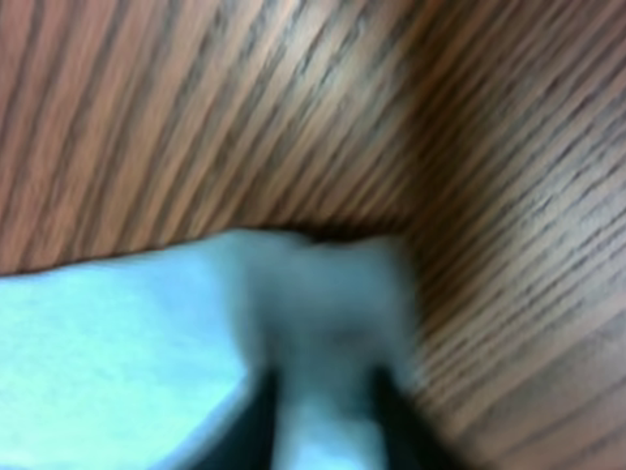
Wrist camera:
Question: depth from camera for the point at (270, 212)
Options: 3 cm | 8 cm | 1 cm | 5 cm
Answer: 8 cm

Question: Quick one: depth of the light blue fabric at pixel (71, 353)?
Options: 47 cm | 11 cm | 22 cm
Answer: 11 cm

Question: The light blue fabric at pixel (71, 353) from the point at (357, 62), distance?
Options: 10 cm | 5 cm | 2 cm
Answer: 10 cm

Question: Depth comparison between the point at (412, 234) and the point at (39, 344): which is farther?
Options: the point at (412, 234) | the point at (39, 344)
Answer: the point at (39, 344)

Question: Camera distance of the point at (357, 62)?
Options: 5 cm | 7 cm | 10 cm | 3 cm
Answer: 7 cm

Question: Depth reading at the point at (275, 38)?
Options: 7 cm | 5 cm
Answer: 7 cm

